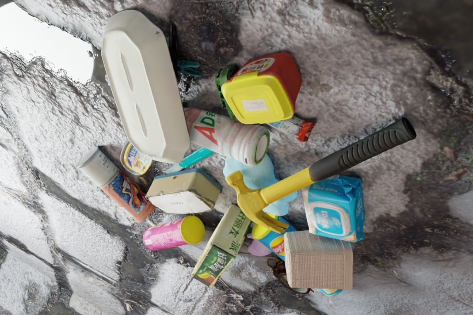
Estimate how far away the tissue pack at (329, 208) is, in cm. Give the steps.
Edge pixels: (337, 174), (337, 239)
Real span across the view ≈ 11.1 cm
Span in pixels = 239 − 174 = 65 px
Focal length ≈ 410 px
Depth = focal length × real span ÷ span in pixels = 410 × 11.1 ÷ 65 = 70.0 cm
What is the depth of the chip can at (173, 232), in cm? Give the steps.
Edge pixels: (143, 242), (204, 227)
Real span across the view ≈ 16.8 cm
Span in pixels = √((204 − 143)² + (242 − 227)²) = 63 px
Depth = focal length × real span ÷ span in pixels = 410 × 16.8 ÷ 63 = 109.3 cm
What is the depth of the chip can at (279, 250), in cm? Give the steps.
Edge pixels: (266, 212), (332, 296)
Real span across the view ≈ 22.0 cm
Span in pixels = √((332 − 266)² + (296 − 212)²) = 107 px
Depth = focal length × real span ÷ span in pixels = 410 × 22.0 ÷ 107 = 84.3 cm
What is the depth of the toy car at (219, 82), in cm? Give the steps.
Edge pixels: (235, 64), (231, 118)
Real span across the view ≈ 8.4 cm
Span in pixels = √((235 − 231)² + (118 − 64)²) = 54 px
Depth = focal length × real span ÷ span in pixels = 410 × 8.4 ÷ 54 = 63.8 cm
